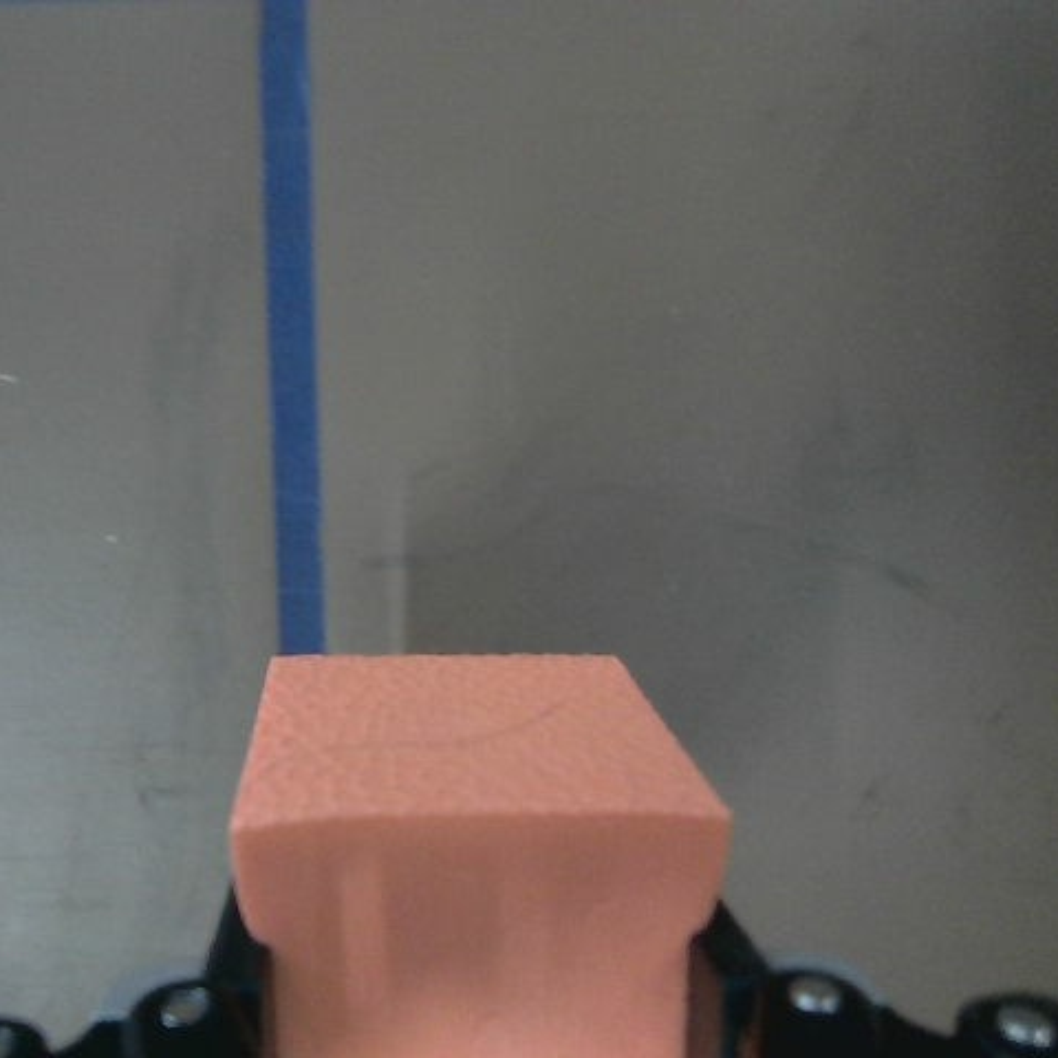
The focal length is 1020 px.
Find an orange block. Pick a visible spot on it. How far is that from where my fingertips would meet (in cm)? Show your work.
Where the fingertips would meet: pixel (462, 901), depth ~ 16.0 cm
Orange block: pixel (481, 843), depth ~ 11.9 cm
Ahead = object depth - fingertip depth = 11.9 - 16.0 = -4.1 cm
Right of the fingertips ~ -0.1 cm
Down from the fingertips ~ -2.2 cm
Total distance = sqrt(ahead**2 + right**2 + down**2) = sqrt((-4.1)**2 + (-0.1)**2 + (-2.2)**2) = 4.7 cm
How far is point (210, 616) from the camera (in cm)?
21.9
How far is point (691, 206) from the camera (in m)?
0.207
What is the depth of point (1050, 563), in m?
0.218
